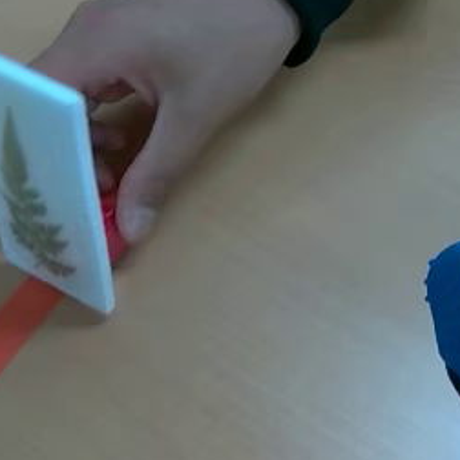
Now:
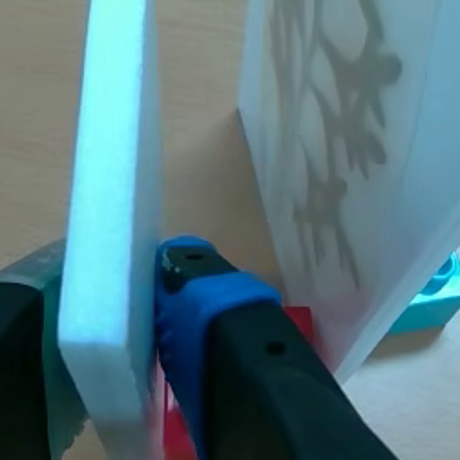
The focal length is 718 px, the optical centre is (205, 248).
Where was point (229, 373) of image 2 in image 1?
on the gripper
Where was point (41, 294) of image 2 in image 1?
on the gripper
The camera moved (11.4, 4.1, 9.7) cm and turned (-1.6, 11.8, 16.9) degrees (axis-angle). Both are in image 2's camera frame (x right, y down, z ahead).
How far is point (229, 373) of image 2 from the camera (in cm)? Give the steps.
Match in image 1: it moves with the camera, so can't triangulate
Depth by eye ~ 9.1 cm
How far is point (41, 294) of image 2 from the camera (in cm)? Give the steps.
Match in image 1: it moves with the camera, so can't triangulate
Depth by eye ~ 10.3 cm
